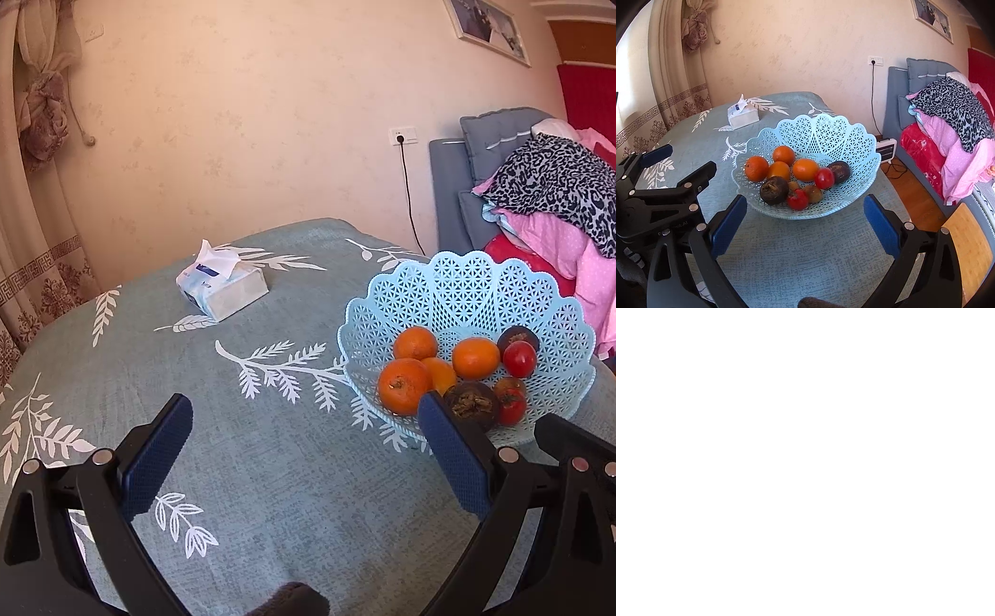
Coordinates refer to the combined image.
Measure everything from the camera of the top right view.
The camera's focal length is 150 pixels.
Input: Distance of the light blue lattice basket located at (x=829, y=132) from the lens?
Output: approximately 276 mm
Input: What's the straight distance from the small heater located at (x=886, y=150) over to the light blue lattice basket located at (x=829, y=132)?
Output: approximately 1155 mm
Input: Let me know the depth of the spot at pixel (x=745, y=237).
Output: approximately 159 mm
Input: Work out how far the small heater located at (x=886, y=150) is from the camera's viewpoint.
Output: approximately 1187 mm
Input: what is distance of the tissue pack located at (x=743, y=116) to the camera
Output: approximately 404 mm
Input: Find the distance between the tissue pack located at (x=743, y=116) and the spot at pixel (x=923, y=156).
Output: approximately 1270 mm
